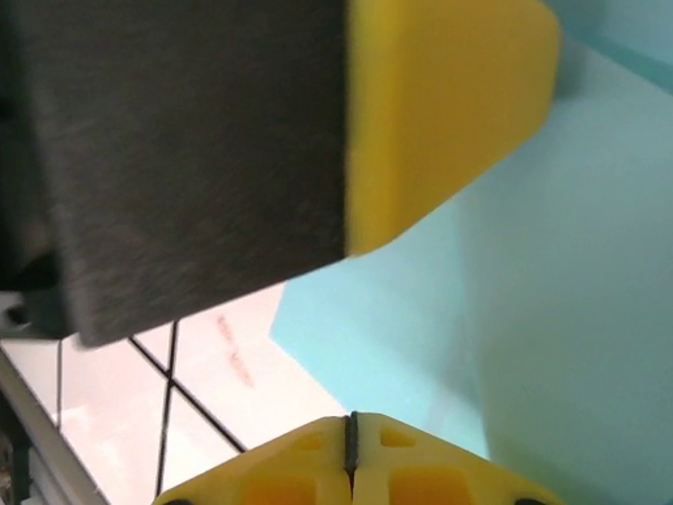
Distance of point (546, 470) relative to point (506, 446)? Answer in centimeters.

0.8 cm

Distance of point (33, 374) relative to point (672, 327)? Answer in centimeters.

32.4 cm

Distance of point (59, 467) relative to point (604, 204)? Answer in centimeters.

31.7 cm

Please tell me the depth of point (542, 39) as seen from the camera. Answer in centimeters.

6.7 cm

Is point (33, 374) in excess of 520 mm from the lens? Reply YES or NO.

NO

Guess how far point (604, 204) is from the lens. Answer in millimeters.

83 mm

